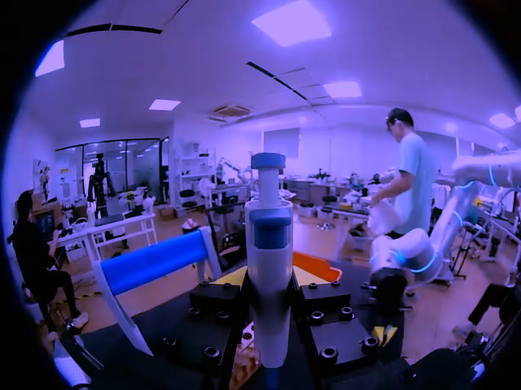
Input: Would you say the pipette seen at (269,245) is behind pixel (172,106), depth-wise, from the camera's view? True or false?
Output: false
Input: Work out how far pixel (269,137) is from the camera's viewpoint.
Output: approximately 243.3 inches
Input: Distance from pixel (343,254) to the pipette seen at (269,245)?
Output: approximately 97.1 inches
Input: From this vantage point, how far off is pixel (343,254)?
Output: approximately 86.8 inches
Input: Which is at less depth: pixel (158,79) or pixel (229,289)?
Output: pixel (229,289)
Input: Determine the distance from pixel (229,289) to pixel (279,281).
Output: approximately 1.1 inches
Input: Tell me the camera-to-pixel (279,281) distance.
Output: approximately 3.5 inches
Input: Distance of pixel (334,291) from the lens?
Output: approximately 2.9 inches
